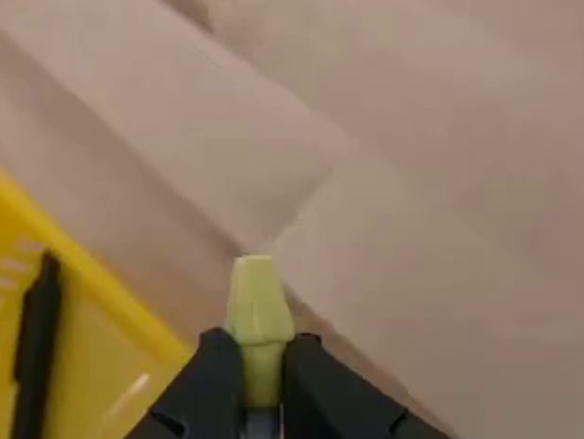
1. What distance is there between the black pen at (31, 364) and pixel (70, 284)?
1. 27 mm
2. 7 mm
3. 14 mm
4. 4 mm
1.
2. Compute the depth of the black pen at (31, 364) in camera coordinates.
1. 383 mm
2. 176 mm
2.
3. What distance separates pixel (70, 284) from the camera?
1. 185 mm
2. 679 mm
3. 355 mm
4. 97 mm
1.
